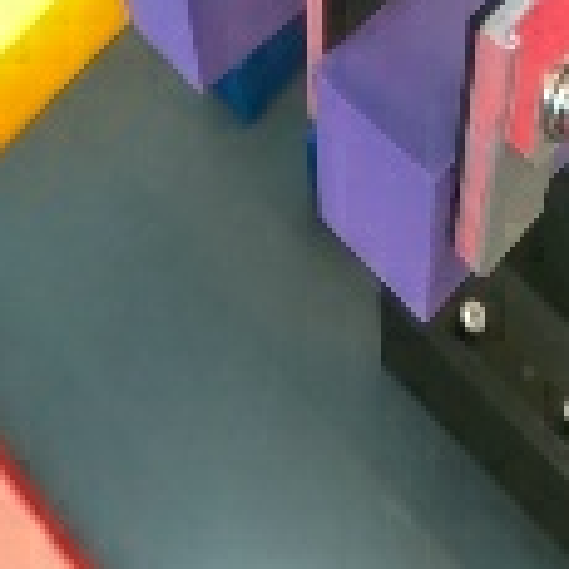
From the camera, how far is the spot at (403, 170) in centimeters? Answer in a sentence.
Its depth is about 13.9 cm.
What's the distance to the spot at (427, 467) from the camera position in centimeters? Answer in a sentence.
Its depth is about 29.7 cm.
Distance of the spot at (517, 368) from the lens in centimeters? Tell me briefly.
About 30.1 cm.
From the camera, how far is the spot at (210, 294) in centimeters? Tell me briefly.
Roughly 33.7 cm.
Which is farther from the spot the photo was taken from, the spot at (363, 116) or the spot at (155, 141)? Answer in a sentence.
I'd go with the spot at (155, 141).
How far off is the spot at (160, 195) from whoever took this picture in centimeters? Tell me briefly.
Roughly 35.8 cm.
What distance separates the spot at (363, 116) from the spot at (403, 170) in centimeters? Tell me briefly.
Straight line: 1.1 cm.
From the spot at (155, 141), how far is the spot at (160, 195) in centimeters? Tell me briefly.
About 2.3 cm, straight-line.
